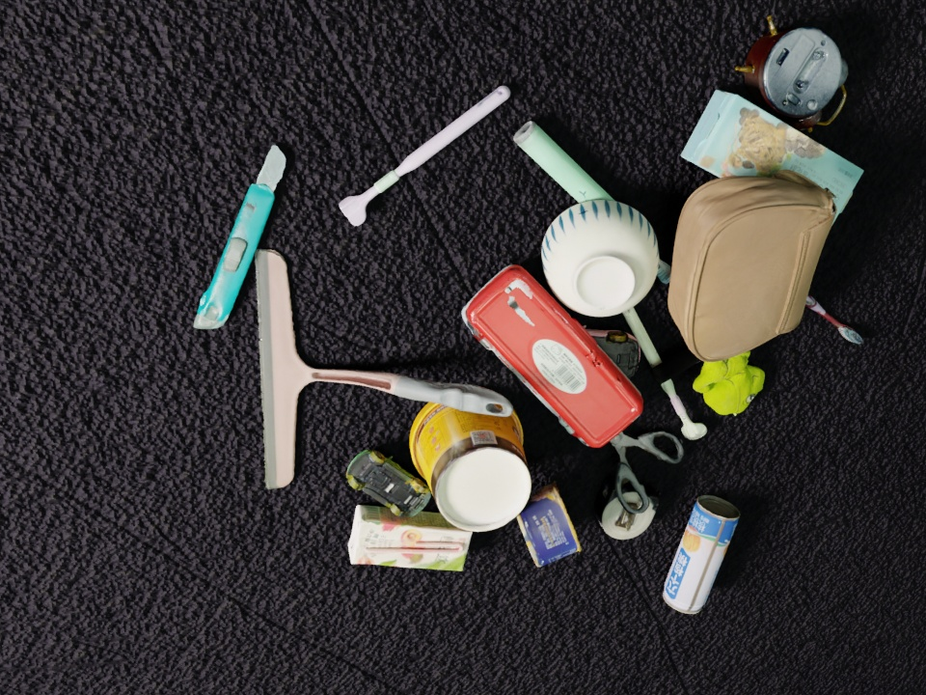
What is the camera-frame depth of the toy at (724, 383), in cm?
97.4
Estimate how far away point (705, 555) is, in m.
1.022
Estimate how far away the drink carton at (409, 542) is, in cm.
94.0
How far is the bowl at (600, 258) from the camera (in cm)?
85.6
